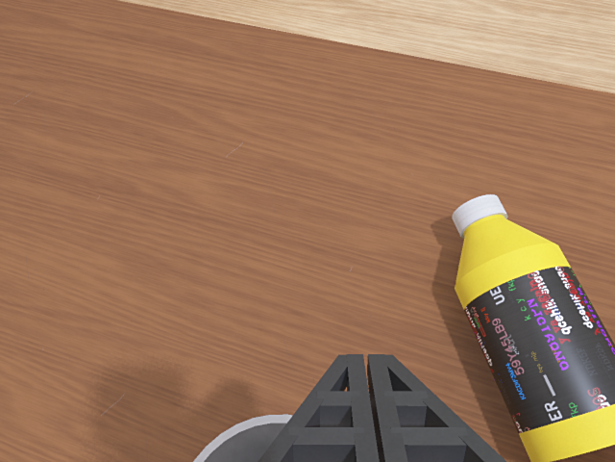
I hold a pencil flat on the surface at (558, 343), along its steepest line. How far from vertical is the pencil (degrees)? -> 79
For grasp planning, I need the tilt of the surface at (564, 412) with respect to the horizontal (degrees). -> 33
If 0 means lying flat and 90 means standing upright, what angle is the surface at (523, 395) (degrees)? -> 62
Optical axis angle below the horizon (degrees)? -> 63
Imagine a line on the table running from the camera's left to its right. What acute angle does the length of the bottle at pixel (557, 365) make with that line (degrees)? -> 74
